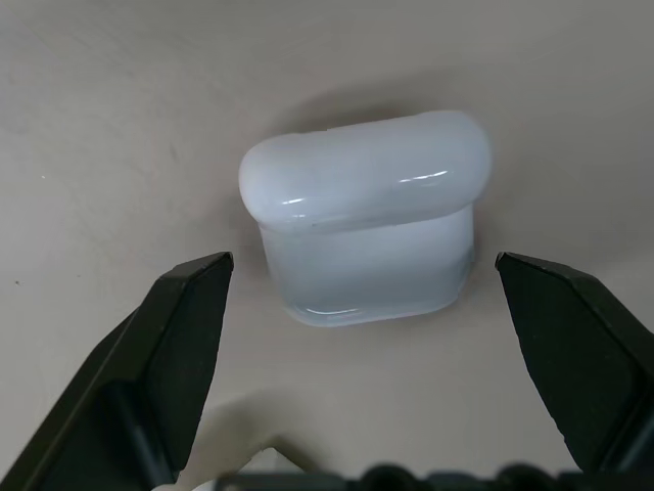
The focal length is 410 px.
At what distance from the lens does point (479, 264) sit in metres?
0.104

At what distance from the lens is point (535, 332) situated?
0.085 m

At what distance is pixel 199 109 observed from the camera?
9.2 cm

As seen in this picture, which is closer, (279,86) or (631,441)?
(631,441)

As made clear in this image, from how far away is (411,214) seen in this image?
8.0 centimetres

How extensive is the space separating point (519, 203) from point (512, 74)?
0.100ft

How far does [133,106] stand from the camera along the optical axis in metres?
0.091

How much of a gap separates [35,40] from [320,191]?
0.235ft

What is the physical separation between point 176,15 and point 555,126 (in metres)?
0.090

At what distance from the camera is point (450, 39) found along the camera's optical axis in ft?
0.290

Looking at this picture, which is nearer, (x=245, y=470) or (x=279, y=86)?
(x=279, y=86)

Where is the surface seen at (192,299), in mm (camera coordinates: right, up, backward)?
(-25, -10, -76)

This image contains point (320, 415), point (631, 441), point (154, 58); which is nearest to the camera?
point (631, 441)

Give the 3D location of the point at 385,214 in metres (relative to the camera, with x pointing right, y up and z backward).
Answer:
(0.011, 0.006, -0.079)

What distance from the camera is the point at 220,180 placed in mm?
97

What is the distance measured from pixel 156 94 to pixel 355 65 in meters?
0.045

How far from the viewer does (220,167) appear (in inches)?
3.77

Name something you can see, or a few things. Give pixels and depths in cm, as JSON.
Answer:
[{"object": "closed white case", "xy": [365, 217], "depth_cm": 8.0}]
